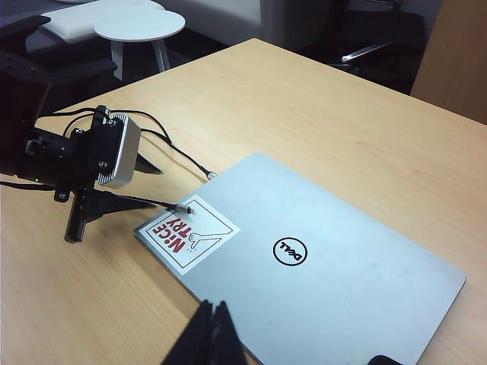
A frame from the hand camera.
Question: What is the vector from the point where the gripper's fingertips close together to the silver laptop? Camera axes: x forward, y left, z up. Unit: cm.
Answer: 28.0, -8.8, -7.5

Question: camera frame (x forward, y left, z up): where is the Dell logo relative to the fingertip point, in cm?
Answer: 31.3, -5.9, -4.5

